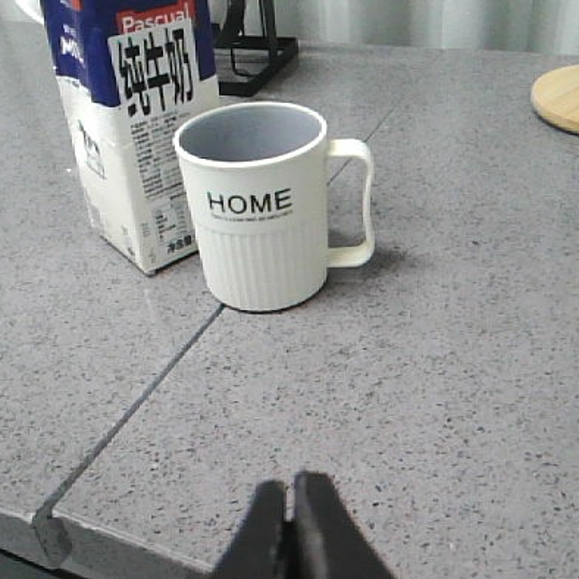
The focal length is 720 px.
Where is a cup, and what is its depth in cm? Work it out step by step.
Pixel: (257, 256)
Edge pixels: (261, 103), (307, 297)
Size in pixels = sqrt((307 - 261)^2 + (297 - 103)^2) = 199 px
Physical size: about 11.4 cm
Depth = focal length * physical size / size in pixels = 720 * 11.4 / 199 = 41.2 cm
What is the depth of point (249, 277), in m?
0.406
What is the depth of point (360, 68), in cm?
71.8
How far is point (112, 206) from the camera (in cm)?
44.7
